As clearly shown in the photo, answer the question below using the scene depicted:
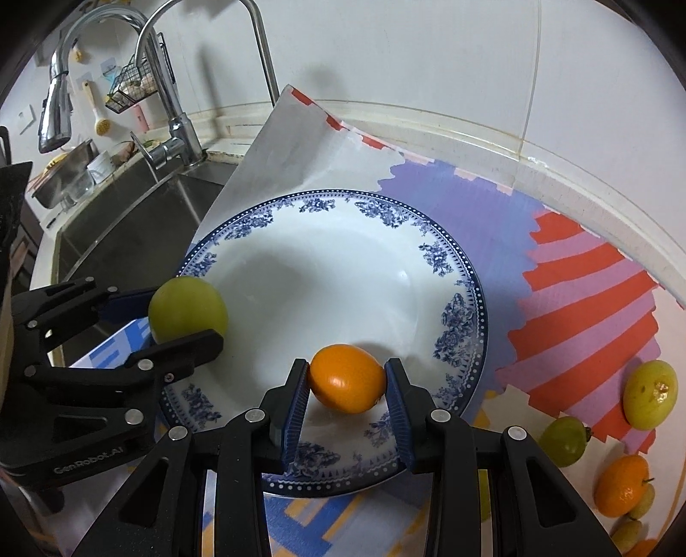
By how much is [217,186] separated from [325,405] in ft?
1.11

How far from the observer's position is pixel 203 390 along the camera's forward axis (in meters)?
0.13

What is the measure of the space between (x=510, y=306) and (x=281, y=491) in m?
0.17

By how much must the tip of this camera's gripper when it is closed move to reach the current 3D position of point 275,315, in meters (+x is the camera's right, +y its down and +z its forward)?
(-0.046, -0.024, 0.034)

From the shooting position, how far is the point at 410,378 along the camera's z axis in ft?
0.42

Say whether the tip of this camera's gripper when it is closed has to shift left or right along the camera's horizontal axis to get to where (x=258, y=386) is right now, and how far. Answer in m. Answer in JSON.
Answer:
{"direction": "left", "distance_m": 0.050}

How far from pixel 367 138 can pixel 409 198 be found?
0.10 m

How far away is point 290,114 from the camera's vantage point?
8.22 inches

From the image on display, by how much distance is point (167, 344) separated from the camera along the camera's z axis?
3.93 inches

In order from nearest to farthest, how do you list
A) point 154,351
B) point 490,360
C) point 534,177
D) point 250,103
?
1. point 154,351
2. point 490,360
3. point 534,177
4. point 250,103

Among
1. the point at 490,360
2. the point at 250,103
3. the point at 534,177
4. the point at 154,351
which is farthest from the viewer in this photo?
the point at 250,103

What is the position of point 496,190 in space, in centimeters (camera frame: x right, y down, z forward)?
(14.5, -10.2, 21.3)

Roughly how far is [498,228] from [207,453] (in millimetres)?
238

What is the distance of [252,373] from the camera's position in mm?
141

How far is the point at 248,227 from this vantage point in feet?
0.67

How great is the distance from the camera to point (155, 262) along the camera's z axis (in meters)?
0.25

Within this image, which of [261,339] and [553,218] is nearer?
[261,339]

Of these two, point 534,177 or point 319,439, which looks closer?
point 319,439

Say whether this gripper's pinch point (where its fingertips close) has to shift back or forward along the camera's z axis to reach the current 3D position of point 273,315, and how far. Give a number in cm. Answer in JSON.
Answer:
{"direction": "forward", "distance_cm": 3.4}

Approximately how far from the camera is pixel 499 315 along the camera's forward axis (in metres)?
0.15

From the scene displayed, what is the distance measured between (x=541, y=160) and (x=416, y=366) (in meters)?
0.23

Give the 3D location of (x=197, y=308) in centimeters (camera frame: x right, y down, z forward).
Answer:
(-7.9, 0.7, 12.3)

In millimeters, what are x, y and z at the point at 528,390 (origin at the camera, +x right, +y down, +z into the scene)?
(105, 56, 119)

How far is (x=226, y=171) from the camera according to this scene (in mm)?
340

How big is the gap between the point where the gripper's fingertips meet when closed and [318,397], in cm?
2.4

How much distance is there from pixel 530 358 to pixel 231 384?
17.9 cm

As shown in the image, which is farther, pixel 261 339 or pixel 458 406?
pixel 261 339
